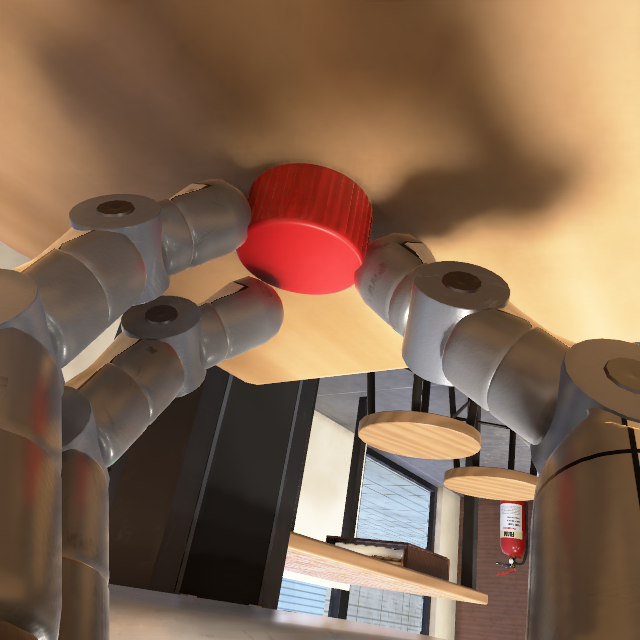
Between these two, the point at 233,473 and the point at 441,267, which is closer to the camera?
the point at 441,267

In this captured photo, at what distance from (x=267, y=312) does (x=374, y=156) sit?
0.134 feet

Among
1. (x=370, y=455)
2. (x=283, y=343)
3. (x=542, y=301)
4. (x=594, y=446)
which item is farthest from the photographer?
(x=370, y=455)

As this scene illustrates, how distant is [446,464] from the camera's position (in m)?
3.20

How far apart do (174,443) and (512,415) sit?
53.4cm

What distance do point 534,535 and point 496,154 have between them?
71 millimetres

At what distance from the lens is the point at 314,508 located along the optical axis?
2.57 m

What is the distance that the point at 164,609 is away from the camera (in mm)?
279

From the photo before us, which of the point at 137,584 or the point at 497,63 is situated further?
the point at 137,584

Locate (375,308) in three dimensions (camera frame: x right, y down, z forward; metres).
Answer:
(0.012, -0.002, 0.119)

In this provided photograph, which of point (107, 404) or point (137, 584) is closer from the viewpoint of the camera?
point (107, 404)

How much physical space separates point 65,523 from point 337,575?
1754 mm

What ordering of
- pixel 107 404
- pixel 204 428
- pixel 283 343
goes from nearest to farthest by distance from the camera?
pixel 107 404 → pixel 283 343 → pixel 204 428

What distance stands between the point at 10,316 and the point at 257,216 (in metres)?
0.06

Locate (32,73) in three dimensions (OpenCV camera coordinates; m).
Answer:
(-0.057, -0.049, 0.109)

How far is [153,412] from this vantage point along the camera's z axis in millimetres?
104

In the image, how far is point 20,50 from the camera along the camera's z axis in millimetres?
104

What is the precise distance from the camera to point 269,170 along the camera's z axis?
0.12 metres

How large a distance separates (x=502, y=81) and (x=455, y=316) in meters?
0.04

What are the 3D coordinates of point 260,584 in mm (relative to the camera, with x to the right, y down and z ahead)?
(-69, 305, 634)

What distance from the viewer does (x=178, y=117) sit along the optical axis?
0.370 ft

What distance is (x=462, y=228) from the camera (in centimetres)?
12.9

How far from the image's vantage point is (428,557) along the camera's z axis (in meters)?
1.81
